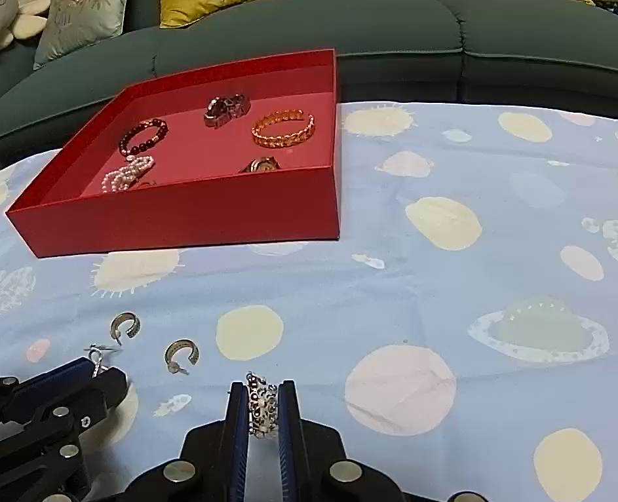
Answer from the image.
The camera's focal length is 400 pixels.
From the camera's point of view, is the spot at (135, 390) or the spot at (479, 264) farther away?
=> The spot at (479, 264).
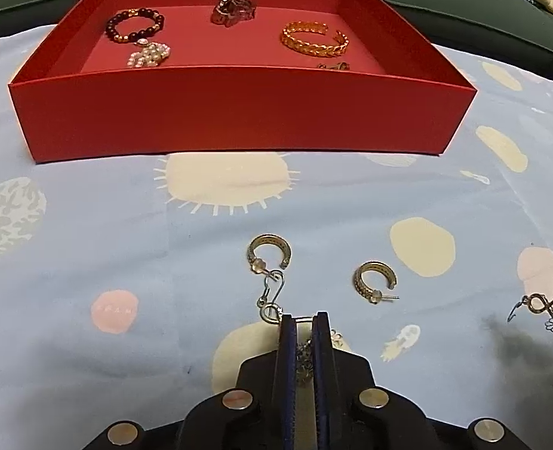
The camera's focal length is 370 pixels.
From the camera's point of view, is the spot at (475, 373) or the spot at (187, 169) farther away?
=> The spot at (187, 169).
